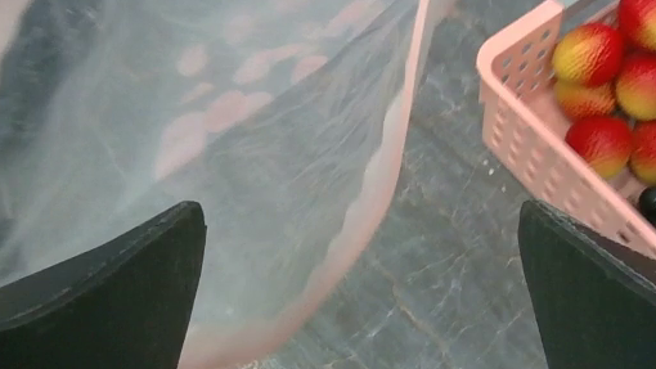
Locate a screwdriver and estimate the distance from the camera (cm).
I don't see the screwdriver anywhere in the frame.
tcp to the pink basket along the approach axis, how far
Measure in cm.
9.5 cm
